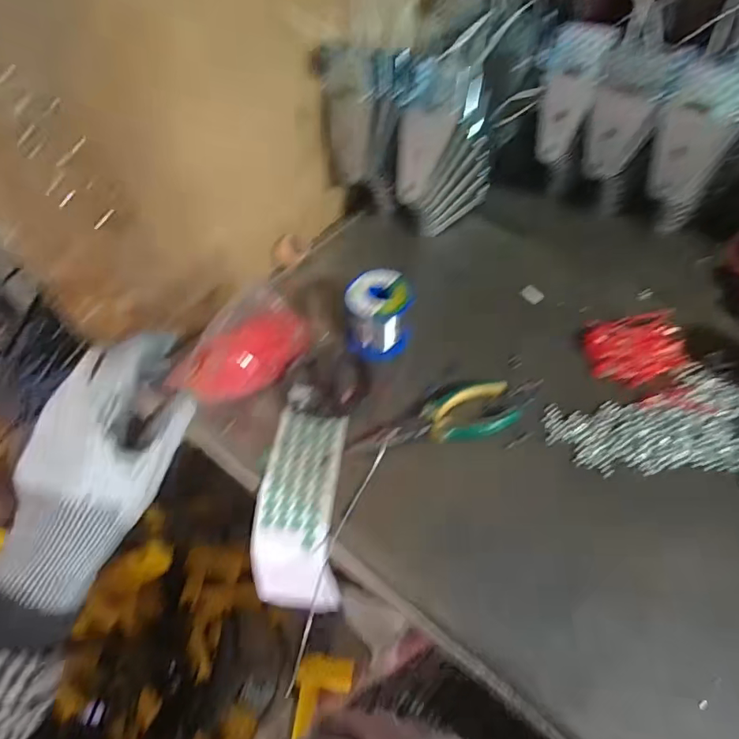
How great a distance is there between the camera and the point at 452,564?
19.75 inches

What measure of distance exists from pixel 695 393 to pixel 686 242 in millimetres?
240

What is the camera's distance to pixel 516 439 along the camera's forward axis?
1.494 feet

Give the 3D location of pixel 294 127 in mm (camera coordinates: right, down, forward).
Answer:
(-80, -259, 521)

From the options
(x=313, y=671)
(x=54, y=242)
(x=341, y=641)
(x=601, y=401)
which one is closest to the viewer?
(x=54, y=242)

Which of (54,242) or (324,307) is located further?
(324,307)

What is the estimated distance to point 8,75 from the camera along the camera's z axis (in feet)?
0.98

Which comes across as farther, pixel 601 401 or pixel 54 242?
pixel 601 401

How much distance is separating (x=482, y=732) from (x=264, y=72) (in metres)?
0.67

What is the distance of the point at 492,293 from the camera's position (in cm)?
55.2

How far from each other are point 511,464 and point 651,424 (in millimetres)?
136

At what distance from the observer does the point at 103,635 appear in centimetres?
81.7

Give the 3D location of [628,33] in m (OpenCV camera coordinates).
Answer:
(0.256, -0.332, 0.481)

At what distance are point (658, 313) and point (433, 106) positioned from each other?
337 mm

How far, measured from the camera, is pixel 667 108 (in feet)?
1.68

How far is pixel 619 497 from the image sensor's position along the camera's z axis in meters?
0.44

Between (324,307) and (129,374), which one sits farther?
(324,307)

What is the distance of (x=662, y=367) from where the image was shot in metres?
0.50

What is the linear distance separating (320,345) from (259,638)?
34.72 inches

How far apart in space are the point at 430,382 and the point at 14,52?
395 millimetres

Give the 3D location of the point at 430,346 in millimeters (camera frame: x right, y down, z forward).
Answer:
(65, -24, 519)

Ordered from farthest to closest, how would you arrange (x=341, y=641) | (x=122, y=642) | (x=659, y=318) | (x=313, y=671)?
(x=341, y=641), (x=313, y=671), (x=122, y=642), (x=659, y=318)

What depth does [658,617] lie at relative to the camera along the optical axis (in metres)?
0.38
